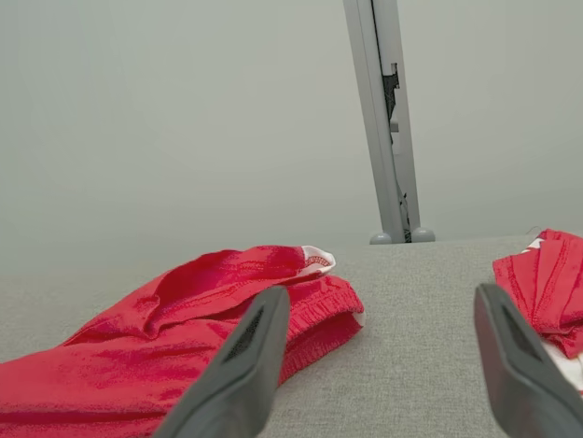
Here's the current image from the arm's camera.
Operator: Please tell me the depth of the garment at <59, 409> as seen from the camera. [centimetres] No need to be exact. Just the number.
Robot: 25
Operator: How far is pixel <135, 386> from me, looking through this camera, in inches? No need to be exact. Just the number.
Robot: 10
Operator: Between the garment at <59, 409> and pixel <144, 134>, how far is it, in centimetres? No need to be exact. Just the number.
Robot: 61
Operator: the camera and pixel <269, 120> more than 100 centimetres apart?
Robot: no
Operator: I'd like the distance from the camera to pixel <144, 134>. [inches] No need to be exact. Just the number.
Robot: 32
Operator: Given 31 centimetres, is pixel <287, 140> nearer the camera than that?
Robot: no
